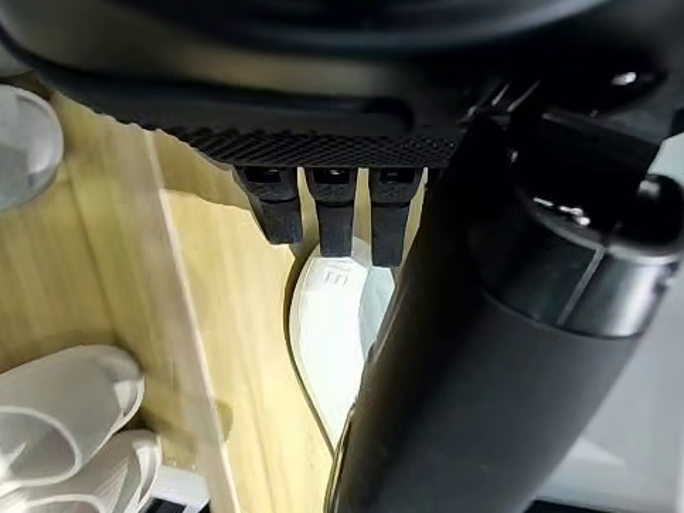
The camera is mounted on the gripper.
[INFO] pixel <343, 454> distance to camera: 9.2 centimetres.
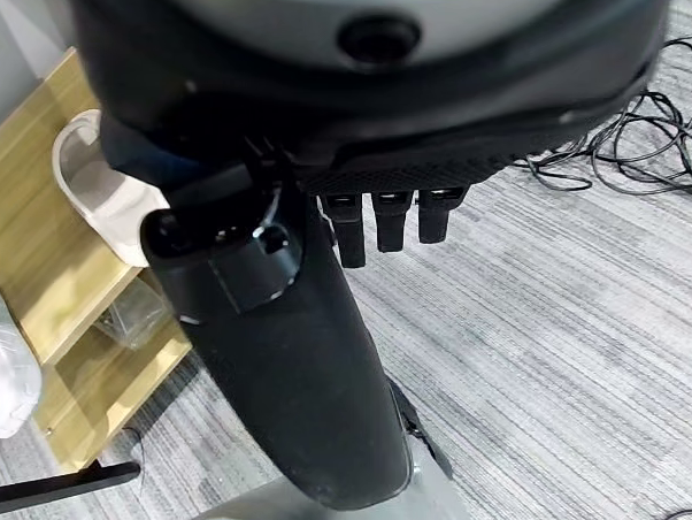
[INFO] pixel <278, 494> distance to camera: 11.2 centimetres.
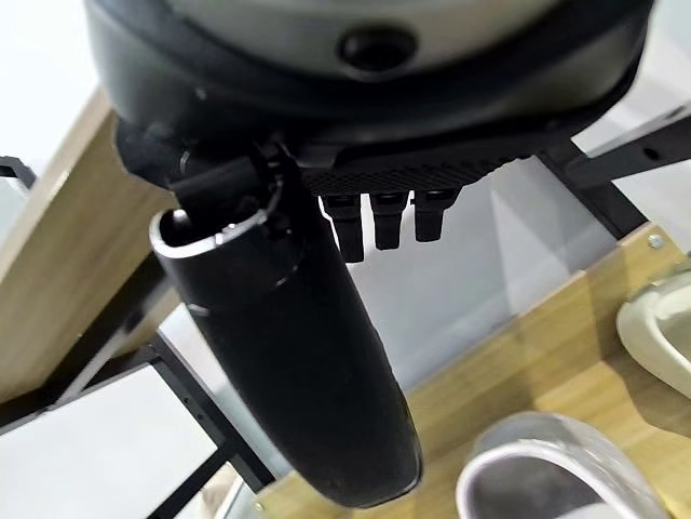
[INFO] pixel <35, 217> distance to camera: 17.8 centimetres.
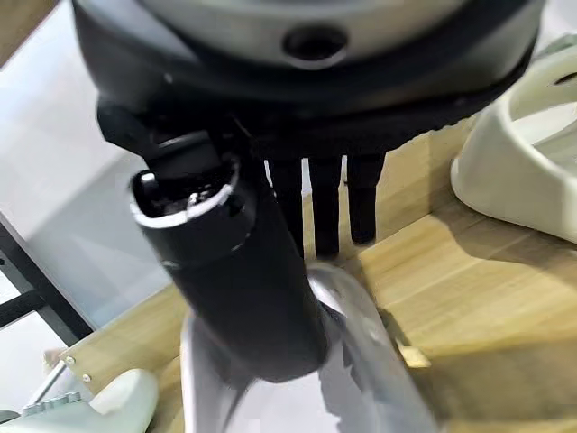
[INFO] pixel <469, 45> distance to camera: 4.3 centimetres.
